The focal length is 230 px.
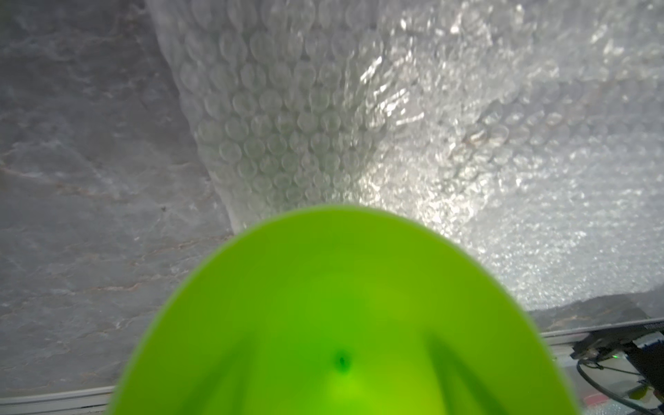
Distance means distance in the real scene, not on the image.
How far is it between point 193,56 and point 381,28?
0.075 metres

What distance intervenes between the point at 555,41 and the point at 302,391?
18.3 centimetres

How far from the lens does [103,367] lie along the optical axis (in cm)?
22.5

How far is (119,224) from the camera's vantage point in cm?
13.2

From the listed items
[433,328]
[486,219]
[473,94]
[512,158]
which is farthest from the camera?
[486,219]

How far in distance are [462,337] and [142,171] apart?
154mm

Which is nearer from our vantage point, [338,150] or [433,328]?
[433,328]

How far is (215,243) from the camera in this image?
0.148m

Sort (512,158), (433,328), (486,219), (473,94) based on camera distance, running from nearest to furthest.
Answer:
1. (433,328)
2. (473,94)
3. (512,158)
4. (486,219)

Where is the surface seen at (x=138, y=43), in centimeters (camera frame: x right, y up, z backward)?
(-7.4, 5.7, -8.7)

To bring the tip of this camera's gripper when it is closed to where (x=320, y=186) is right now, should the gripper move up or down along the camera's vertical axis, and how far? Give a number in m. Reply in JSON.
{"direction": "up", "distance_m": 0.060}

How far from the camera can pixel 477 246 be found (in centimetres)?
17.9

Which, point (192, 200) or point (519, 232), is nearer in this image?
point (192, 200)

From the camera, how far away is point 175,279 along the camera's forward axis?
164mm

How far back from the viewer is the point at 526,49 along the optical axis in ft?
0.337

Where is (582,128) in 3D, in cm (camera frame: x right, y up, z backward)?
(13.8, 4.0, -12.9)

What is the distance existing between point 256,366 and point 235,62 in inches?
4.52

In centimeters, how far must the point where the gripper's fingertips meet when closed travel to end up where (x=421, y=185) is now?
9.1

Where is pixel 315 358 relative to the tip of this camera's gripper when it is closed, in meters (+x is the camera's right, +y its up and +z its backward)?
(-0.009, -0.015, -0.010)

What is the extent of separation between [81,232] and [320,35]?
0.163 meters

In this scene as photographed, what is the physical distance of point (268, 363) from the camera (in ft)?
0.317

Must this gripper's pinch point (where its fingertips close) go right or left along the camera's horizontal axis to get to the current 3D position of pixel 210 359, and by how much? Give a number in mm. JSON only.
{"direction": "left", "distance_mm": 40}

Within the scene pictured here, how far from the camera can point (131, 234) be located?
137 millimetres

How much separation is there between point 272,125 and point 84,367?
0.298 meters

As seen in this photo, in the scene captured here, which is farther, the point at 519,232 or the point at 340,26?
the point at 519,232

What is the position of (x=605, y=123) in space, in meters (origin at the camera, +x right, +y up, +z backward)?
(0.151, 0.042, -0.129)

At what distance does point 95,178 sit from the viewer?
0.377 feet
